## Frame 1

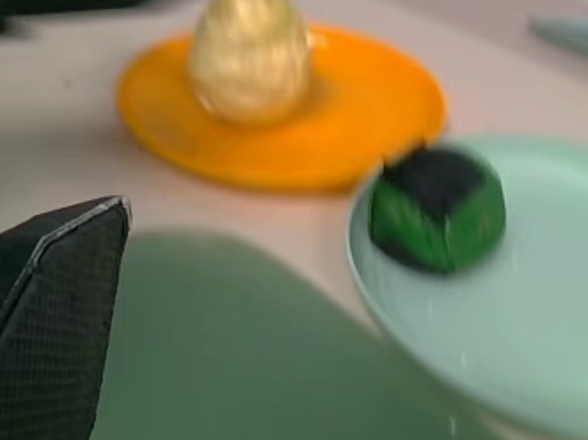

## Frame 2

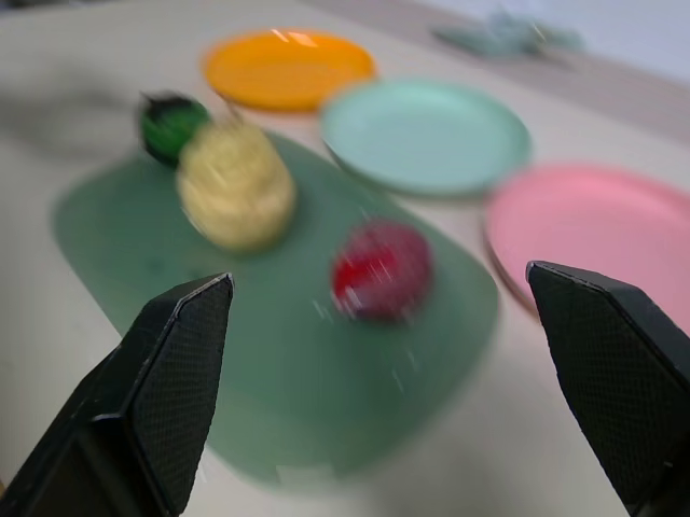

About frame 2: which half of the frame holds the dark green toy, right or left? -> left
